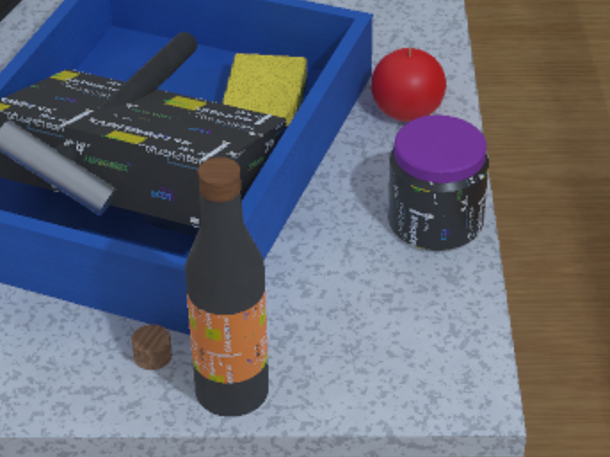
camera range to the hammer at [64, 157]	4.3 feet
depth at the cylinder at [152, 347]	4.2 feet
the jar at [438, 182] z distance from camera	4.3 feet
